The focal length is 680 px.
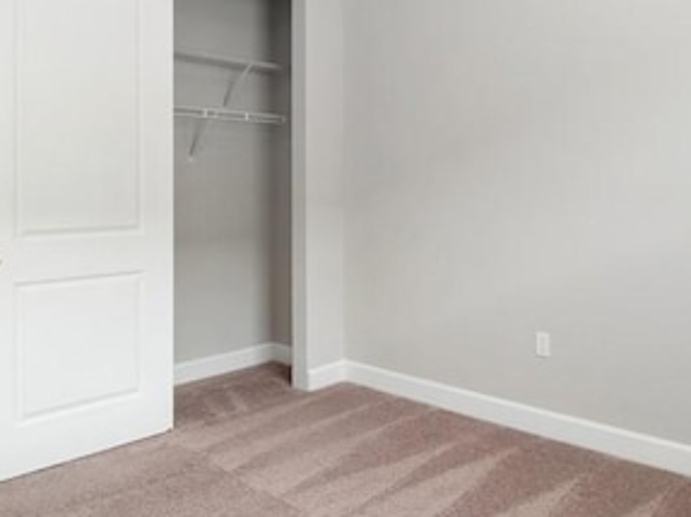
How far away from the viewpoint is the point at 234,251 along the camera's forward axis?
441 cm

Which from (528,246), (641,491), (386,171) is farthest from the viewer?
(386,171)

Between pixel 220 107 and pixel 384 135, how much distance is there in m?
1.12

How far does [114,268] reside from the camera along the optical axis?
10.5 ft

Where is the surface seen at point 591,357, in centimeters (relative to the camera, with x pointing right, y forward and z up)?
(112, 306, -43)

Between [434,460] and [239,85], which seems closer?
[434,460]

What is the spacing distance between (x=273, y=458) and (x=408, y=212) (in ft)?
4.88

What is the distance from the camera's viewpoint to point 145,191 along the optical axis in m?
3.27

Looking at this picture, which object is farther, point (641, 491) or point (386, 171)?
point (386, 171)

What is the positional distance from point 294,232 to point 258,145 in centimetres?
81

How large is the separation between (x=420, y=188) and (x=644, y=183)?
125 cm

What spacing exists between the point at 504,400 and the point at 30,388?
7.11 ft

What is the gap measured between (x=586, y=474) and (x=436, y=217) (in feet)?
4.78

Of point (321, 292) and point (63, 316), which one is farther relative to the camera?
point (321, 292)

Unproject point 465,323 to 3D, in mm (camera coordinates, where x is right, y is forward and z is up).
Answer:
(641, 3569, -325)

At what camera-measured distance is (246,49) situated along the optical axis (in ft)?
14.2

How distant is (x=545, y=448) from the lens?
311 centimetres

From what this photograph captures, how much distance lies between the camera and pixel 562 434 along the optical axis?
3182mm

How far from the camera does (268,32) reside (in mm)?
4449

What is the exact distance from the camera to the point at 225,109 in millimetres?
4187

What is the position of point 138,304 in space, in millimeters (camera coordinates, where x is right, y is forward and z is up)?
(-974, 3304, -200)

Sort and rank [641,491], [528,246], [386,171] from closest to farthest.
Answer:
[641,491]
[528,246]
[386,171]

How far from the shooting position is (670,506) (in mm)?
2536
